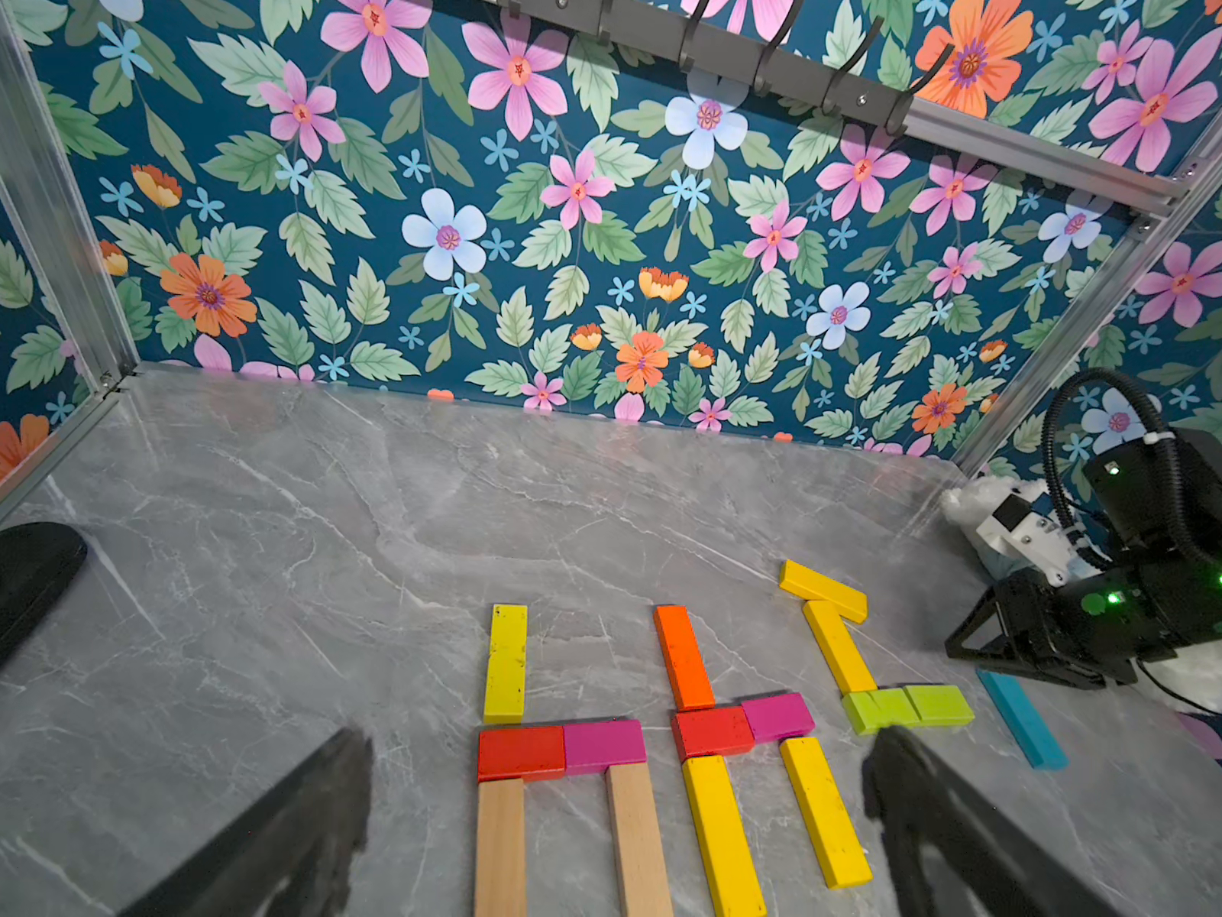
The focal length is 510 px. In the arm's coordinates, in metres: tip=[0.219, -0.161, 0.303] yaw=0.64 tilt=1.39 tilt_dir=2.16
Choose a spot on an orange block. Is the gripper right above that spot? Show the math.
Orange block: pixel (673, 622)
Going straight down, the gripper lands: below the picture
Error right in the picture ≈ 0.115 m
Error up in the picture ≈ 0.243 m
Picture right, in the arm's axes = (cos(yaw), sin(yaw)) = (cos(0.64), sin(0.64)) = (0.802, 0.597)
Picture up, in the arm's axes = (-sin(yaw), cos(yaw)) = (-0.597, 0.802)
Move = error right × picture right + error up × picture up = 0.115 × (0.802, 0.597) + 0.243 × (-0.597, 0.802) = (-0.053, 0.264) m
New position = tip + move = (0.219, -0.161) + (-0.053, 0.264) = (0.166, 0.103) m
Distance to move = √((-0.053)² + 0.264²) = 0.269 m
Lined up (within 0.02 m)? 0.269 ≥ 0.02, so no
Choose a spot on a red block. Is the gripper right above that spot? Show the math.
Red block: pixel (515, 753)
Going straight down, the gripper lands: below the picture
Error right in the picture ≈ -0.008 m
Error up in the picture ≈ 0.123 m
Picture right, in the arm's axes = (cos(yaw), sin(yaw)) = (cos(0.64), sin(0.64)) = (0.802, 0.597)
Picture up, in the arm's axes = (-sin(yaw), cos(yaw)) = (-0.597, 0.802)
Move = error right × picture right + error up × picture up = -0.008 × (0.802, 0.597) + 0.123 × (-0.597, 0.802) = (-0.080, 0.094) m
New position = tip + move = (0.219, -0.161) + (-0.080, 0.094) = (0.139, -0.067) m
Distance to move = √((-0.080)² + 0.094²) = 0.123 m
Lined up (within 0.02 m)? 0.123 ≥ 0.02, so no
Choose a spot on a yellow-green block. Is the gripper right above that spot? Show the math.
Yellow-green block: pixel (825, 816)
Going straight down, the gripper lands: below the picture
Error right in the picture ≈ 0.225 m
Error up in the picture ≈ 0.105 m
Picture right, in the arm's axes = (cos(yaw), sin(yaw)) = (cos(0.64), sin(0.64)) = (0.802, 0.597)
Picture up, in the arm's axes = (-sin(yaw), cos(yaw)) = (-0.597, 0.802)
Move = error right × picture right + error up × picture up = 0.225 × (0.802, 0.597) + 0.105 × (-0.597, 0.802) = (0.118, 0.219) m
New position = tip + move = (0.219, -0.161) + (0.118, 0.219) = (0.337, 0.058) m
Distance to move = √(0.118² + 0.219²) = 0.249 m
Lined up (within 0.02 m)? 0.249 ≥ 0.02, so no
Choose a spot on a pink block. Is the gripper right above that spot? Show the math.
Pink block: pixel (606, 743)
Going straight down, the gripper lands: below the picture
Error right in the picture ≈ 0.058 m
Error up in the picture ≈ 0.138 m
Picture right, in the arm's axes = (cos(yaw), sin(yaw)) = (cos(0.64), sin(0.64)) = (0.802, 0.597)
Picture up, in the arm's axes = (-sin(yaw), cos(yaw)) = (-0.597, 0.802)
Move = error right × picture right + error up × picture up = 0.058 × (0.802, 0.597) + 0.138 × (-0.597, 0.802) = (-0.036, 0.145) m
New position = tip + move = (0.219, -0.161) + (-0.036, 0.145) = (0.183, -0.016) m
Distance to move = √((-0.036)² + 0.145²) = 0.149 m
Lined up (within 0.02 m)? 0.149 ≥ 0.02, so no
